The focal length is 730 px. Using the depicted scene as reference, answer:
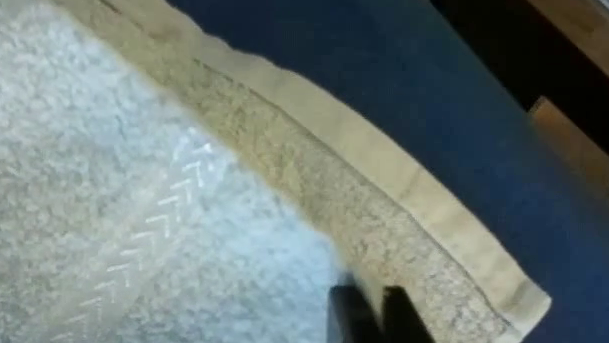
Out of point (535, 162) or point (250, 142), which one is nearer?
point (250, 142)

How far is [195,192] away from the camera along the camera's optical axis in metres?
0.192

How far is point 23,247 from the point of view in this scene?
7.30 inches

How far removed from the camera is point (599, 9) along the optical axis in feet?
1.251

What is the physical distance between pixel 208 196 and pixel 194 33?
5.3 cm

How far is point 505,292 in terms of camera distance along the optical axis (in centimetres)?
22.7

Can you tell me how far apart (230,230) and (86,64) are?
58 millimetres

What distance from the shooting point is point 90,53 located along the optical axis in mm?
192

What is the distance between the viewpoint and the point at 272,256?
190 mm

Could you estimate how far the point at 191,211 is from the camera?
0.629 ft

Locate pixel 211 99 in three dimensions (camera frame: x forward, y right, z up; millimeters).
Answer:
(212, -27, 21)

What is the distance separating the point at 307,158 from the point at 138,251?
58mm

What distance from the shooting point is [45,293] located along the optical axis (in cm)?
18.4

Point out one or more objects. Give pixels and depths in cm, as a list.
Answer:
- cloth [23,208]: 18.7 cm

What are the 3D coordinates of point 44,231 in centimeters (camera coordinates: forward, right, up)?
(18.7, -6.8, -1.6)

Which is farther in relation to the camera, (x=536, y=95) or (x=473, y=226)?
(x=536, y=95)

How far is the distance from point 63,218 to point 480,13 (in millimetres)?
319

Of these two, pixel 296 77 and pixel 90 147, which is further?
pixel 296 77
